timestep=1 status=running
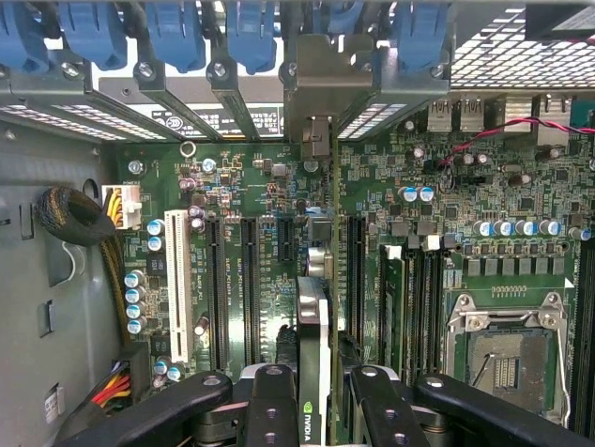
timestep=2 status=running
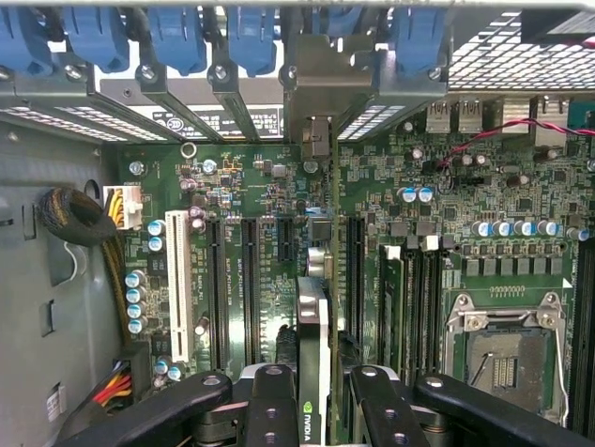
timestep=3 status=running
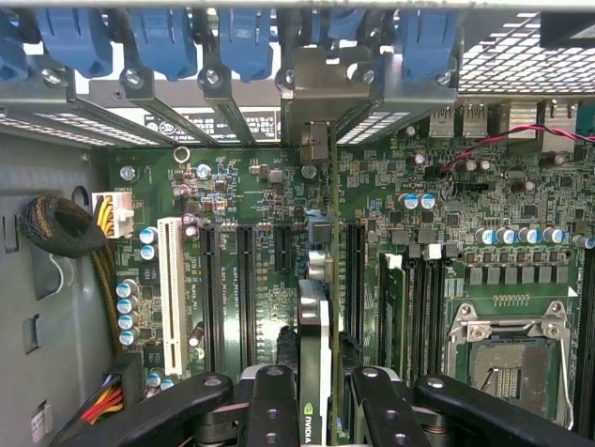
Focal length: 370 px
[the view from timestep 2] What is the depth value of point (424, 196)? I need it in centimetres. 21.5 cm
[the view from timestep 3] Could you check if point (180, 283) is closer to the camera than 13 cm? no
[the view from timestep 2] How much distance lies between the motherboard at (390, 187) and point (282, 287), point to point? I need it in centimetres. 8.7 cm
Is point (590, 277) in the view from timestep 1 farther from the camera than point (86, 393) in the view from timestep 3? yes
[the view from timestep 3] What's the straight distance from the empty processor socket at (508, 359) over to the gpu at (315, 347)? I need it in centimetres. 15.3 cm
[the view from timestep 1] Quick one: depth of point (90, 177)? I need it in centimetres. 19.3 cm
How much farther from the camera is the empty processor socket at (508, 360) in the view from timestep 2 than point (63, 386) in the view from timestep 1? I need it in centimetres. 6.1 cm
